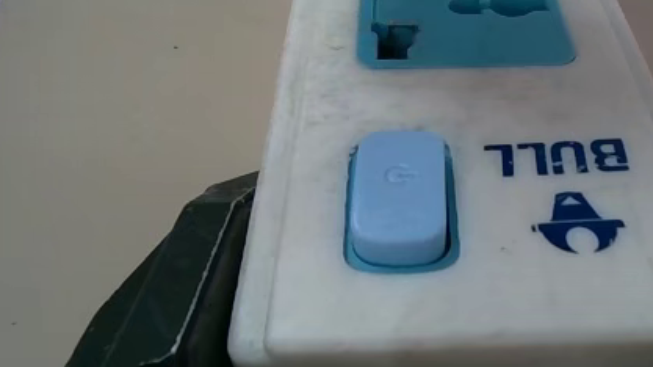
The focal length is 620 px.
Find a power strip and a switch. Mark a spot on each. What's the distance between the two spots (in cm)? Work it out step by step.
Power strip: pixel (498, 273), depth ≈ 6.4 cm
Switch: pixel (398, 209), depth ≈ 6.6 cm
Gap across the image ≈ 1.2 cm
Depth gap = 6.6 - 6.4 = 0.2 cm
Distance = √(gap across the image² + depth gap²) = √(1.2² + 0.2²) = 1.2 cm
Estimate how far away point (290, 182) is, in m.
0.072
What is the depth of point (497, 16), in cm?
9.4
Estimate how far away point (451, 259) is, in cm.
6.6
